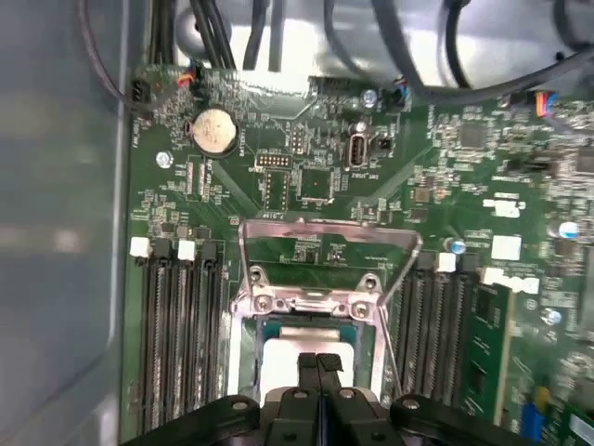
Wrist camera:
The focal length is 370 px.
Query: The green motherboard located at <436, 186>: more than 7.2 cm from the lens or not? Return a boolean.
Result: True
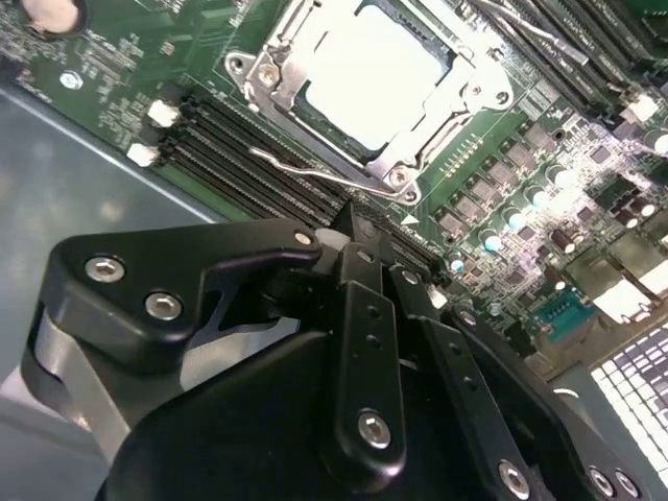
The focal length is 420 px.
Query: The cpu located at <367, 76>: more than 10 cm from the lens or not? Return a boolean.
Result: True
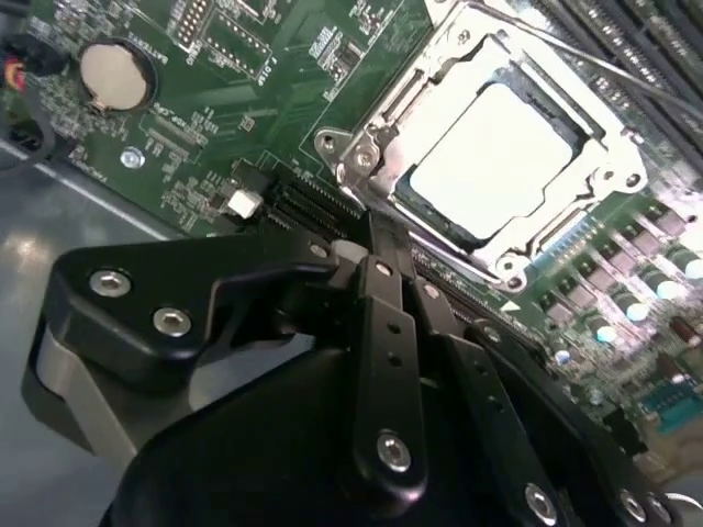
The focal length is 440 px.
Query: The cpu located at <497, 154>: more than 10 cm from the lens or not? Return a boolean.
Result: True
